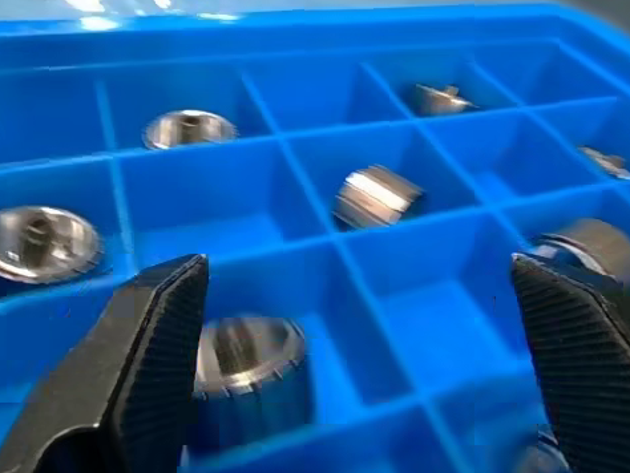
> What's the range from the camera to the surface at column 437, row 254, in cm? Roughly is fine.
It's 17cm away.
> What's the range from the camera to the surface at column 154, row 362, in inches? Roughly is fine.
3in from the camera.
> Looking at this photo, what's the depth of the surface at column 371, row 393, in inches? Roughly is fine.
Its depth is about 6in.
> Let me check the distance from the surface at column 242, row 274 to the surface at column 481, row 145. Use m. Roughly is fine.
About 0.13m apart.
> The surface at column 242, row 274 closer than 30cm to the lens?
yes
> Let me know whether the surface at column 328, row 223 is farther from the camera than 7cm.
yes
